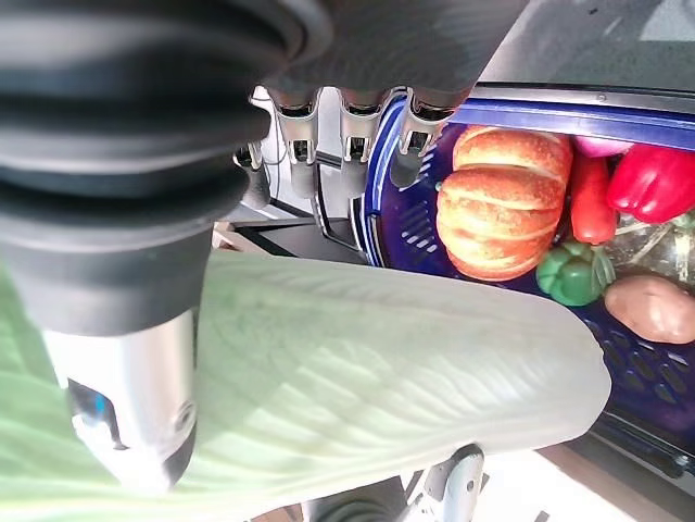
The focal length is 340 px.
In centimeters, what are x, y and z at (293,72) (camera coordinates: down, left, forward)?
(-4.4, 0.8, 7.6)

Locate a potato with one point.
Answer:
(645,306)

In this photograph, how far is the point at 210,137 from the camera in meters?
0.053

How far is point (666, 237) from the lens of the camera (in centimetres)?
38.7

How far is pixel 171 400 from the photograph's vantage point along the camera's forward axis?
0.075 m

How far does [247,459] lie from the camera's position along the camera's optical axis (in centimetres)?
10.3

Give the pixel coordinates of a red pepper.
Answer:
[652,179]

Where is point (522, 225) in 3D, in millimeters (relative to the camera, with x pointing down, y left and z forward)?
(-56, -215, 389)

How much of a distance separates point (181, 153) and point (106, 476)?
0.087 m

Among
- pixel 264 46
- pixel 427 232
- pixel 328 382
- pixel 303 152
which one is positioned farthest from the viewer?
pixel 427 232

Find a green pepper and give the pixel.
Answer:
[576,272]

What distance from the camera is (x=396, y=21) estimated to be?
6.4 centimetres

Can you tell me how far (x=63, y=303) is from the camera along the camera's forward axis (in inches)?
2.32

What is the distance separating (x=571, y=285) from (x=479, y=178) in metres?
0.183

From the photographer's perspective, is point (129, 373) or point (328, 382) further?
point (328, 382)

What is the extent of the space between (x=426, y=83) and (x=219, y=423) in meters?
0.109

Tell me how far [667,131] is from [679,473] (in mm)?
325

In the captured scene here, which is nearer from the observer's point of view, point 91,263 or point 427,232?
point 91,263

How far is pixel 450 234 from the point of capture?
446 mm

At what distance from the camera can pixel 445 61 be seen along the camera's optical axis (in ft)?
0.264
